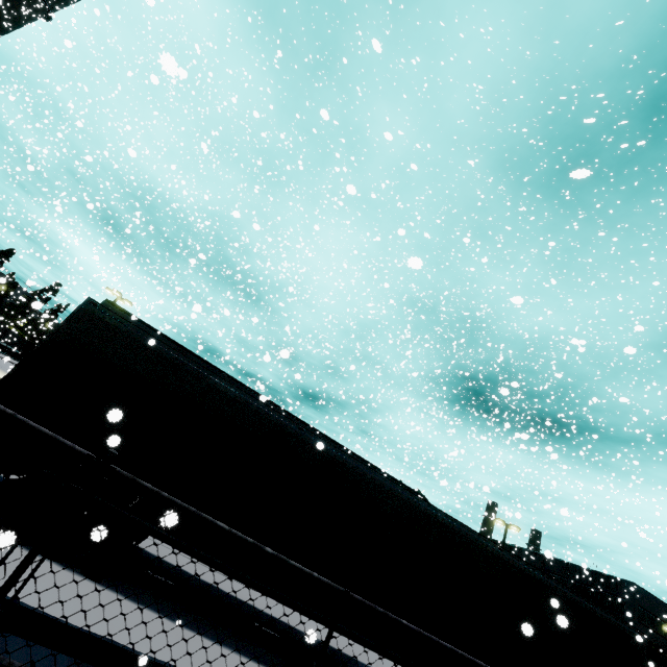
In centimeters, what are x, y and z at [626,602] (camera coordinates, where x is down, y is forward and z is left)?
(3701, 4581, -4030)

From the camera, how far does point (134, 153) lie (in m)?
8.37

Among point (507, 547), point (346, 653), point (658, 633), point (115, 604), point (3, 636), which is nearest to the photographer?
point (3, 636)

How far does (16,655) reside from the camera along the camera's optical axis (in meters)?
3.90

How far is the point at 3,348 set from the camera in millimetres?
60938

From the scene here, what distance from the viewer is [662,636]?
45.8 meters

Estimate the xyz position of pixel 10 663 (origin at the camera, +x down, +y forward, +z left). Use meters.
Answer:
(1.83, 1.85, 1.79)

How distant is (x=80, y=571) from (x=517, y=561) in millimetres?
8896

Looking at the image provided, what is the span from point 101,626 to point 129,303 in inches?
1181

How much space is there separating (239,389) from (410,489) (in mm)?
26481

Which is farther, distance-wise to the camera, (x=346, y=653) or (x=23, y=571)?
(x=346, y=653)

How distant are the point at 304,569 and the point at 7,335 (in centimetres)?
8184

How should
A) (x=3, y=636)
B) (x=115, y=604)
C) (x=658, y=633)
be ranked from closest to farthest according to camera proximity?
(x=3, y=636) → (x=115, y=604) → (x=658, y=633)

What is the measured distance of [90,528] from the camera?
5410mm

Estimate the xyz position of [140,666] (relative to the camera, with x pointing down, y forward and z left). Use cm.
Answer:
(420, 421, 244)

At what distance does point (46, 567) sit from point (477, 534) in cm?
819

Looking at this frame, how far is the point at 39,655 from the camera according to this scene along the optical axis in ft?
13.3

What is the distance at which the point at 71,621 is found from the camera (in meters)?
4.10

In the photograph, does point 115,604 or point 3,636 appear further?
point 115,604

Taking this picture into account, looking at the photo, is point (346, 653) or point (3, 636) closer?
point (3, 636)

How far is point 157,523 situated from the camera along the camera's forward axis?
5.74 metres

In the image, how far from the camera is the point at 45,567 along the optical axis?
488 cm

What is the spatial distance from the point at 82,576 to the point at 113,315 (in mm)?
4386
